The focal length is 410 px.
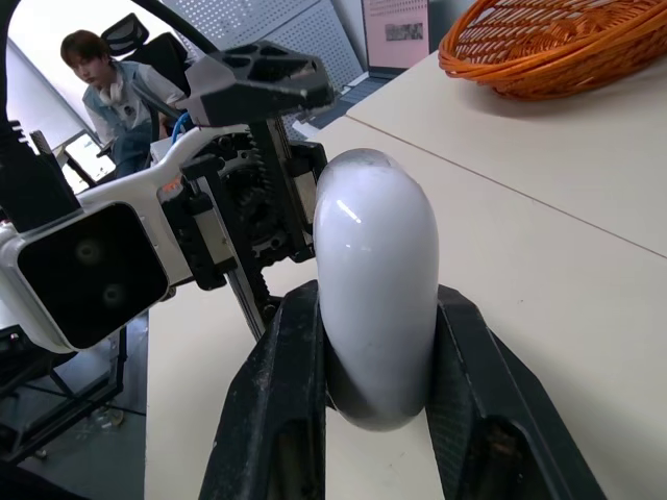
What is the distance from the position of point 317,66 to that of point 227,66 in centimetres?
2.5

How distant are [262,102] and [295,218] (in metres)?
0.05

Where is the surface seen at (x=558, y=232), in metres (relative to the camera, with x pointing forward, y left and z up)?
(0.306, -0.168, 0.015)

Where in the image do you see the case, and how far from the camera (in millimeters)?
(377, 282), 64 millimeters

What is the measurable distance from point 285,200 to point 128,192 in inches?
2.19

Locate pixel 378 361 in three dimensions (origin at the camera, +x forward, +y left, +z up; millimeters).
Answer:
(68, -7, -18)

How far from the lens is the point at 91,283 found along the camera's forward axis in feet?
0.44

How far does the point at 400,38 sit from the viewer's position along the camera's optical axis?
3.203 ft

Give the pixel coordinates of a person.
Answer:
(99, 78)

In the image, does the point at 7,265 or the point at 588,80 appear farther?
the point at 588,80

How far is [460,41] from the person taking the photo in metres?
0.51

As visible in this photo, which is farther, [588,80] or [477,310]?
[588,80]

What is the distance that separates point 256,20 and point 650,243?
4.319 feet

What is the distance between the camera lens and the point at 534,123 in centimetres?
41.0

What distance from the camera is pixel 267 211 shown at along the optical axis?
0.480 feet

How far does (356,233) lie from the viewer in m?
0.07

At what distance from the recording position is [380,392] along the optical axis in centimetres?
7.0

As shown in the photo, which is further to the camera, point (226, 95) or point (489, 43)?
point (489, 43)

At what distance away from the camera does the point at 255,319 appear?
0.501ft
